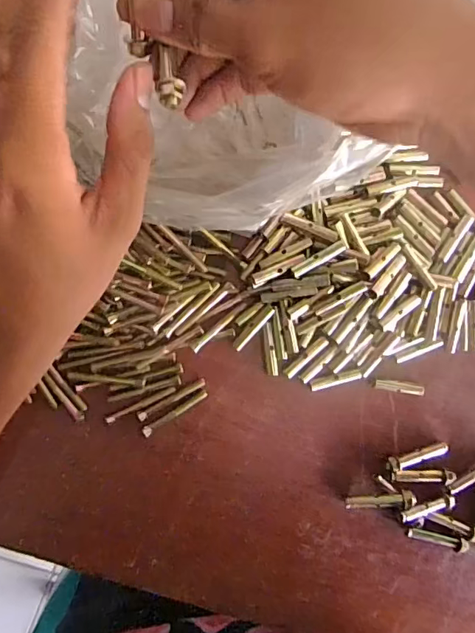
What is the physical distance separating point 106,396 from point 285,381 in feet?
0.392

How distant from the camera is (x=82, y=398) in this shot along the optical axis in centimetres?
31.2

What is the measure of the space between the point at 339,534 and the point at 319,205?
0.232 m

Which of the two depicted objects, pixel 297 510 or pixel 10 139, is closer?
pixel 10 139

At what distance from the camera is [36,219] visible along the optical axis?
0.178 metres

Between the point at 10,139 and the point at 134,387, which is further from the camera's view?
the point at 134,387

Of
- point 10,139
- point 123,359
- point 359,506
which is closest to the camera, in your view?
point 10,139

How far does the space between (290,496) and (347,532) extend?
2.02 inches

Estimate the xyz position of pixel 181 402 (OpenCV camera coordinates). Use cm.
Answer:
(-3.8, 5.7, 32.5)

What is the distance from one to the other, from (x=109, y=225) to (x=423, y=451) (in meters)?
0.270

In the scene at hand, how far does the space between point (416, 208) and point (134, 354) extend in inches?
8.47

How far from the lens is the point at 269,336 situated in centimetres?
32.9

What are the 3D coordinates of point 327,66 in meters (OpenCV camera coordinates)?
(0.032, -0.088, 0.170)

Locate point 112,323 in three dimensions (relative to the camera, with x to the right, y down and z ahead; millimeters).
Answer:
(-76, 4, 297)

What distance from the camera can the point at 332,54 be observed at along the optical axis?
0.168 m

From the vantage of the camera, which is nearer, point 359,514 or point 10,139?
point 10,139

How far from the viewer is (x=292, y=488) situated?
1.122 feet

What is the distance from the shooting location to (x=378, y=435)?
349 mm

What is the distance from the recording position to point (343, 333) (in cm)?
32.7

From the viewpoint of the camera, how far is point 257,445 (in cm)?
33.5

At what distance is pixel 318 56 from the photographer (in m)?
0.170

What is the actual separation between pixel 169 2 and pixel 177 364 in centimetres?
20.2

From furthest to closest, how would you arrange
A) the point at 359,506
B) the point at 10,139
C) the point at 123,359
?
the point at 359,506 > the point at 123,359 > the point at 10,139
